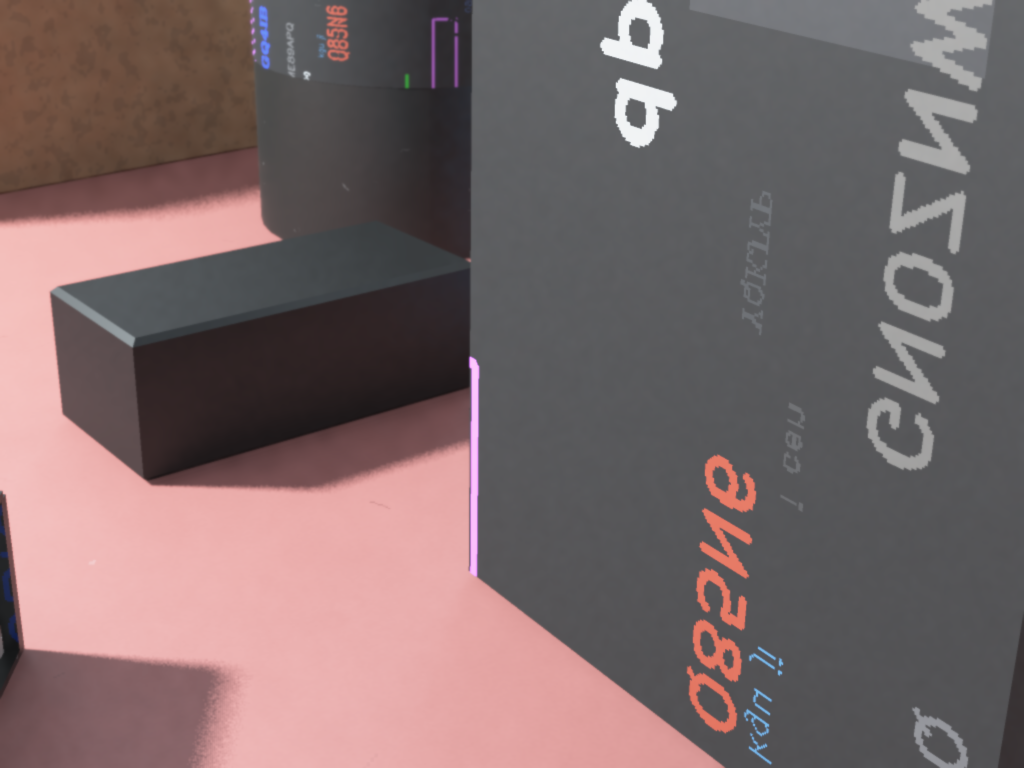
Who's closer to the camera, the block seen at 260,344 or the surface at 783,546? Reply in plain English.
The closer one is the surface at 783,546.
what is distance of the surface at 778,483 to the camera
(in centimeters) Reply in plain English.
Around 16.9 cm.
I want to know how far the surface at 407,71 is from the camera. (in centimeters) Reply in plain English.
Estimated at 34.4 cm.
